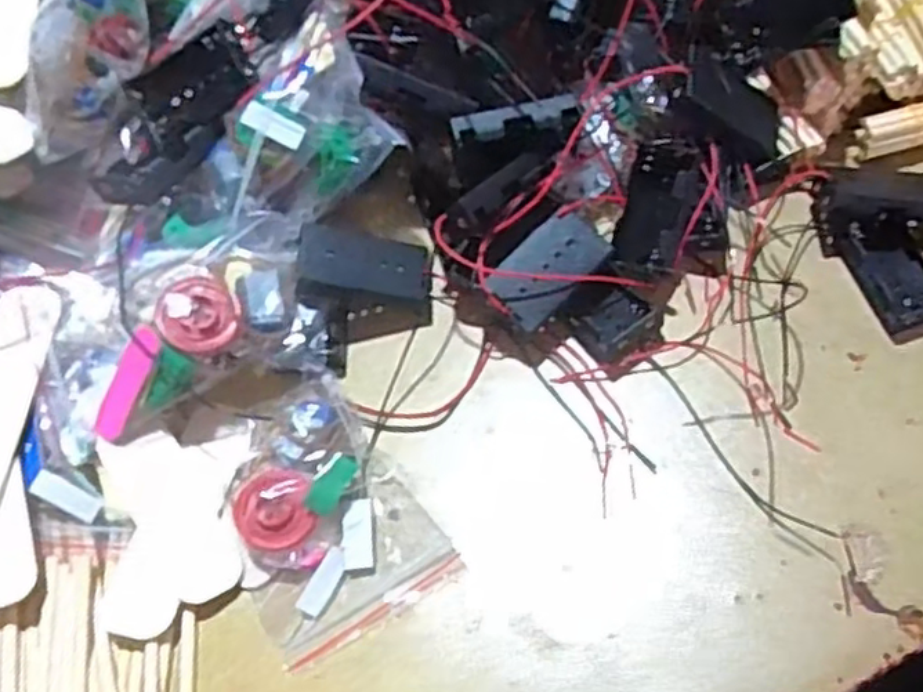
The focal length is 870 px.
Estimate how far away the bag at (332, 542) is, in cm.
35.6
